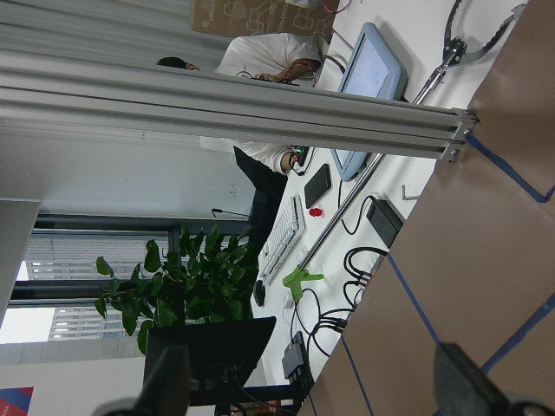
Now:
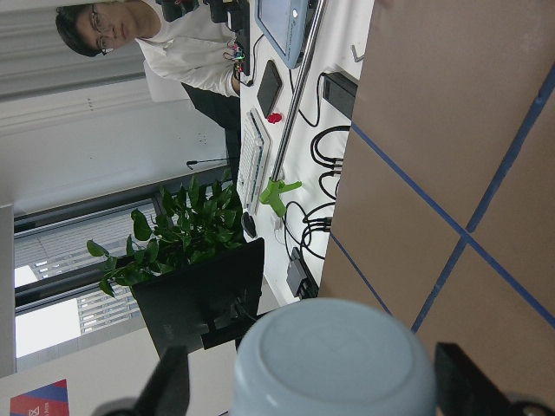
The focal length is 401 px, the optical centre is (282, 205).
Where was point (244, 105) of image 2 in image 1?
[289, 189]
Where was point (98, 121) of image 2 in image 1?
[145, 150]
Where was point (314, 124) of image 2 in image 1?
[350, 232]
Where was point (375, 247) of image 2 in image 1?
[381, 366]
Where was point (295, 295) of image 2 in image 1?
[286, 377]
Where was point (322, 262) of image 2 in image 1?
[325, 358]
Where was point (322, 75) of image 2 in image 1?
[369, 198]
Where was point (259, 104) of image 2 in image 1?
[304, 194]
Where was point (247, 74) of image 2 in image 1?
[301, 165]
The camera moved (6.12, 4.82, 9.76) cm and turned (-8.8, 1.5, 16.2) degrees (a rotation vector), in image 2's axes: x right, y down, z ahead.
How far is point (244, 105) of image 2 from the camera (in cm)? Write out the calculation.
Same point in image 1: (289, 189)
Lens distortion: small
With the camera's turn undone = (289, 189) rotated by (8.8, -1.5, -16.2) degrees = (265, 127)
Disparity in y = 127 - 105 = 22 px
Pixels from centre = 127 - 205 = -78 px
Depth = (focal length * move down - pixels from centre * move ahead) / disparity = (401 * 4.82 - (-78) * 9.76) / 22 = (1932.82 - (-761.28)) / 22 = 2694.1 / 22 = 122.5 cm
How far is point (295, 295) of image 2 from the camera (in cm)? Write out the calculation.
Same point in image 1: (286, 377)
Lens distortion: small
With the camera's turn undone = (286, 377) rotated by (8.8, -1.5, -16.2) degrees = (313, 303)
Disparity in x = 313 - 295 = 18 px
Pixels from centre = 313 - 282 = 31 px
Depth = (focal length * move right - pixels from centre * move ahead) / disparity = (401 * 6.12 - 31 * 9.76) / 18 = (2454.12 - 302.56) / 18 = 2151.56 / 18 = 119.5 cm
